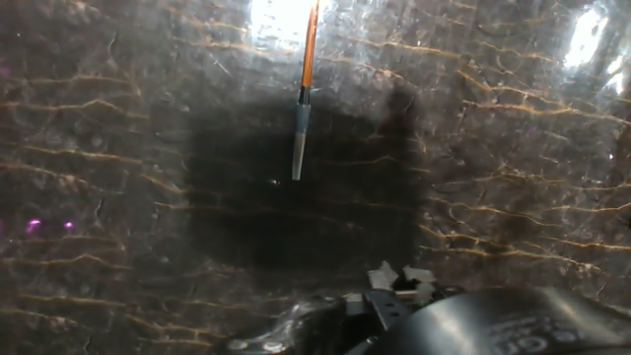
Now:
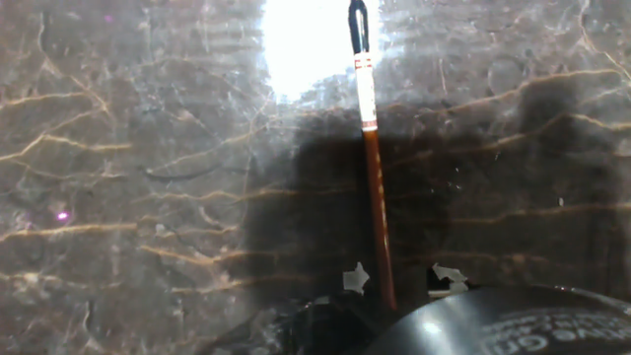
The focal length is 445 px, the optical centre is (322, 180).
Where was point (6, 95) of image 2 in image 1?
out of view
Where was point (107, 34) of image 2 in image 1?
out of view
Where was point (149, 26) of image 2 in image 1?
out of view
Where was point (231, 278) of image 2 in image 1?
[212, 40]
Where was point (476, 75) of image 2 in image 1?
out of view
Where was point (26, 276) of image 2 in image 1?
[76, 3]
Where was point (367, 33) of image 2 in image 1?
out of view
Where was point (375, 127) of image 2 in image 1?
out of view
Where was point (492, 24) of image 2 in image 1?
out of view
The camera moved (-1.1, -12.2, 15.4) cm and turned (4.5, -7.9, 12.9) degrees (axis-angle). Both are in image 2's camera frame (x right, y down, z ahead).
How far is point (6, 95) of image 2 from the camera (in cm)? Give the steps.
Match in image 1: out of view, so can't triangulate
Estimated depth ~ 21.9 cm
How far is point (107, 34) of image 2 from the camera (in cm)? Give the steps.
Match in image 1: out of view, so can't triangulate
Estimated depth ~ 21.4 cm
